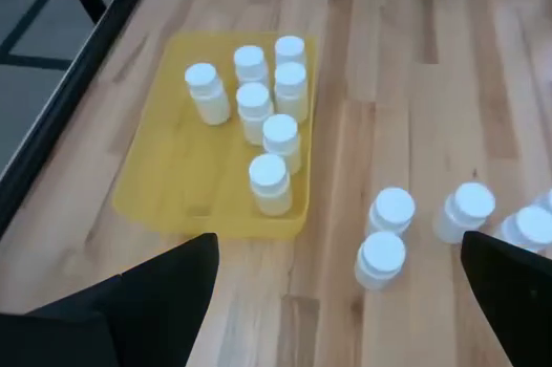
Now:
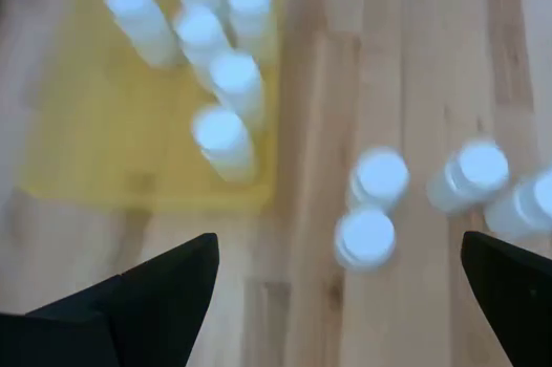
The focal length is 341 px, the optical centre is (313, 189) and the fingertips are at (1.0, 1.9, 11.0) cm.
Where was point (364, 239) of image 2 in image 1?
[381, 254]
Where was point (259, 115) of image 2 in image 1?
[297, 161]
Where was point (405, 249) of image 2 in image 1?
[415, 271]
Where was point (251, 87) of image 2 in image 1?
[293, 139]
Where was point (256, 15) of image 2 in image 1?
[296, 87]
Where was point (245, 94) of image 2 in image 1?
[288, 144]
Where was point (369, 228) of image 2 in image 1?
[386, 244]
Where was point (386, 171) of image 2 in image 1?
[399, 201]
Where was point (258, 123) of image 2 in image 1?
[296, 166]
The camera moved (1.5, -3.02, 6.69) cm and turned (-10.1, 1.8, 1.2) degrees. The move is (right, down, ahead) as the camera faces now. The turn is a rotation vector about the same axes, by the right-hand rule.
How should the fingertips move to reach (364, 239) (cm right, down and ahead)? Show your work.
In image 1: (381, 254)
Lens distortion: small
Corrected for the turn = (381, 254) rotated by (10.1, -1.8, -1.2) degrees = (370, 192)
Disparity in y = 192 - 239 = -47 px
Pixels from centre = 192 - 189 = 3 px
Depth = (focal length · move down - pixels from centre · move ahead) / disparity = (341 · (-3.02) - 3 · 6.69) / (-47) = (-1029.82 - 20.07) / (-47) = -1049.89 / (-47) = 22.3 cm
Right of the camera = (x - centre x) · depth / focal length = (364 - 313) · 22.3 / 341 = 3.3 cm
Down from the camera = (y - centre y) · depth / focal length = (239 - 189) · 22.3 / 341 = 3.3 cm
From the fingertips = (right, down, depth) - fingertips = (3.3, 3.3, 22.3) - (1.0, 1.9, 11.0) = (2.3, 1.4, 11.3) cm
Between the fingers? no
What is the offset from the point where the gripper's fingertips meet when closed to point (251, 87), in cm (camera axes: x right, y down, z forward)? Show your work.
In image 1: (293, 139)
Lens distortion: small
Corrected for the turn = (293, 139) rotated by (10.1, -1.8, -1.2) degrees = (279, 76)
Disparity in x = 279 - 251 = 28 px
Pixels from centre = 279 - 313 = -34 px
Depth = (focal length · move right - pixels from centre · move ahead) / disparity = (341 · 1.5 - (-34) · 6.69) / 28 = (511.5 - (-227.46)) / 28 = 738.96 / 28 = 26.4 cm
Right of the camera = (x - centre x) · depth / focal length = (251 - 313) · 26.4 / 341 = -4.8 cm
Down from the camera = (y - centre y) · depth / focal length = (87 - 189) · 26.4 / 341 = -7.9 cm
From the fingertips = (right, down, depth) - fingertips = (-4.8, -7.9, 26.4) - (1.0, 1.9, 11.0) = (-5.8, -9.8, 15.4) cm
Between the fingers? no
